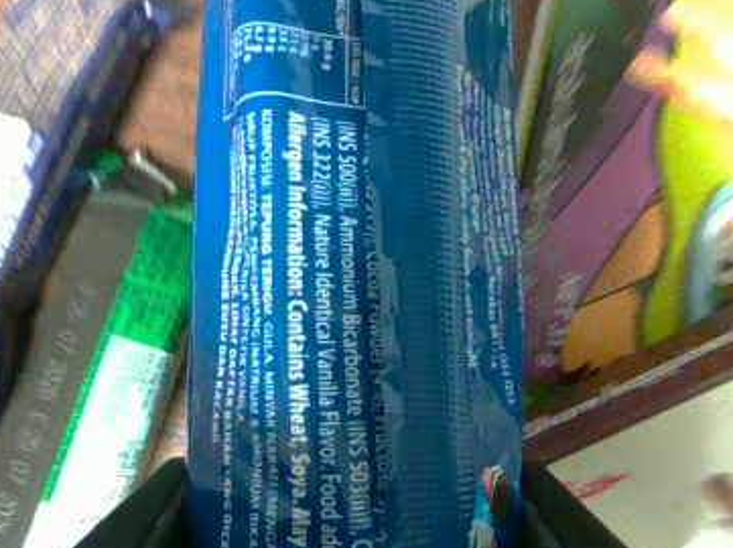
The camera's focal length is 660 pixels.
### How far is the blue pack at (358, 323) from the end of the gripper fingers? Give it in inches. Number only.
1.4

